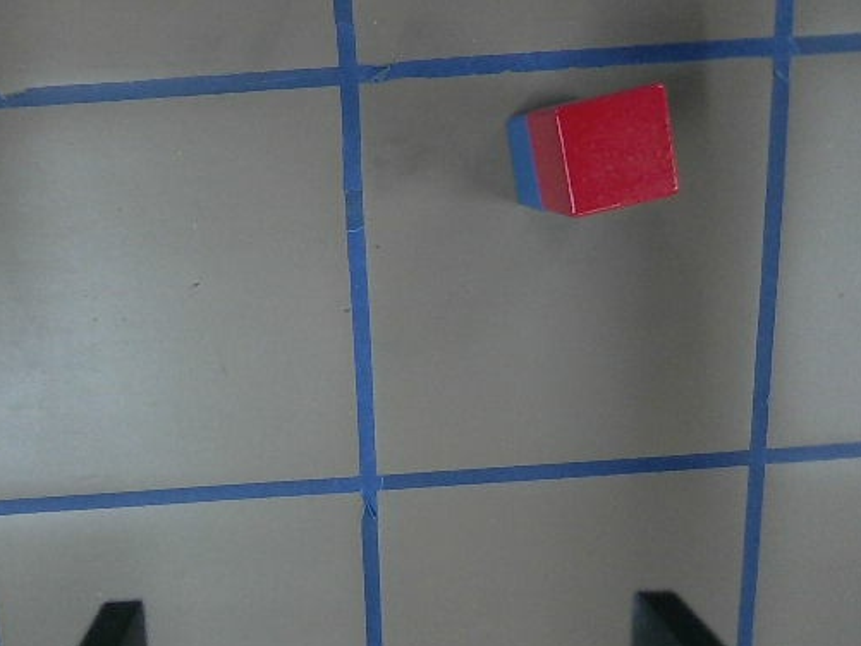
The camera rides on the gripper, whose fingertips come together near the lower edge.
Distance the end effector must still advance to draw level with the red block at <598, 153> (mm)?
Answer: About 206mm
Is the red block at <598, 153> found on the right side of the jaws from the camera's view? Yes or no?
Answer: Yes
